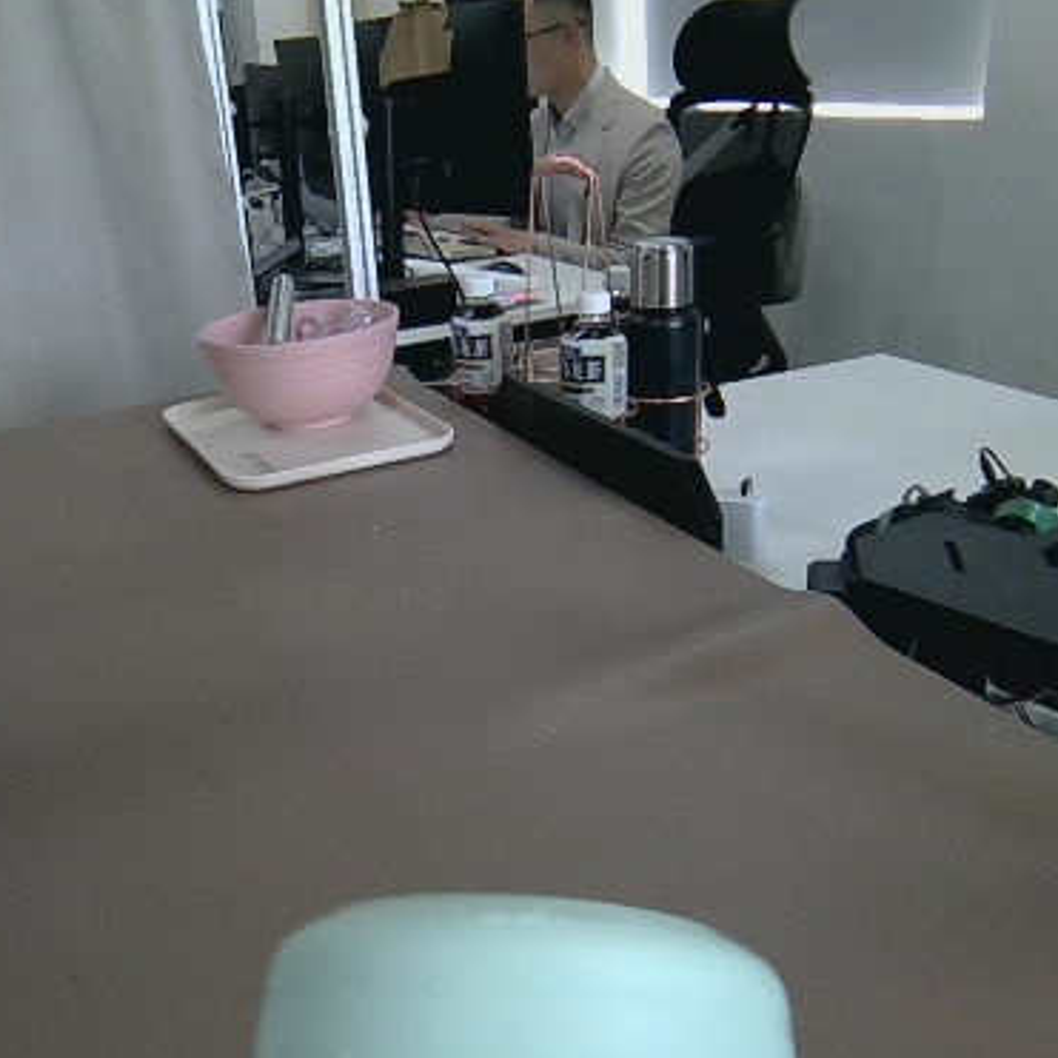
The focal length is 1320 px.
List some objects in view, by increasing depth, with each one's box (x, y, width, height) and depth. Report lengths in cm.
1. small bottle with label: [559, 291, 68, 131], 118.8 cm
2. black thermos bottle: [619, 237, 85, 216], 121.1 cm
3. white tray: [163, 391, 290, 100], 122.8 cm
4. pink bowl: [200, 299, 196, 132], 123.6 cm
5. small bottle with label: [451, 274, 59, 134], 132.1 cm

